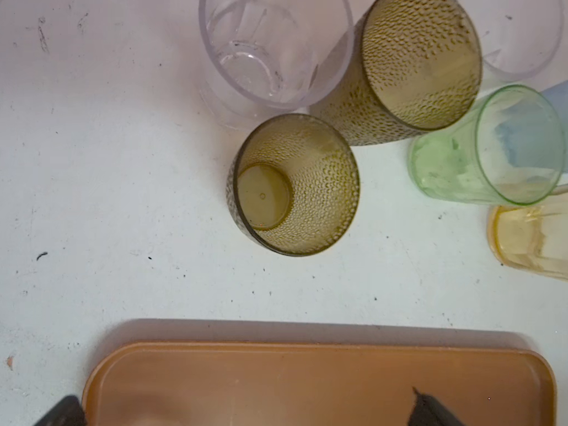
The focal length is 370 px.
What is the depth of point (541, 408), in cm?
32.3
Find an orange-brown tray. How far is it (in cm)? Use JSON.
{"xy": [279, 423], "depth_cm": 27.0}
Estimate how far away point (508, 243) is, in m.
0.306
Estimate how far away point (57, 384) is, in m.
0.241
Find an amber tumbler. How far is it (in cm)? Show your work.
Pixel: (415, 12)
Opposite edges: (354, 31), (457, 120)
Apparent size = √((457 − 354)² + (120 − 31)²) = 136 px
Real size ≈ 7.5 cm
Depth = focal length × real size / apparent size = 370 × 7.5 / 136 = 20.4 cm
